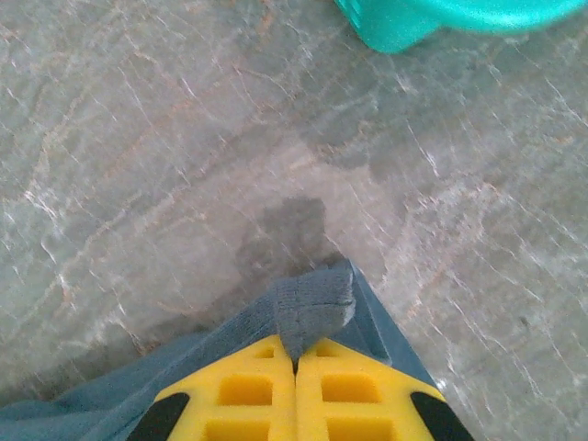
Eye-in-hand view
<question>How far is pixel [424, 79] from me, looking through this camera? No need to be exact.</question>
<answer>176 mm.</answer>
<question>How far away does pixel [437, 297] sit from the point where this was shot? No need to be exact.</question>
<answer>175 mm.</answer>
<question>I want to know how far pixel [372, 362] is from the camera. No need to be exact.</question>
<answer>75 mm.</answer>
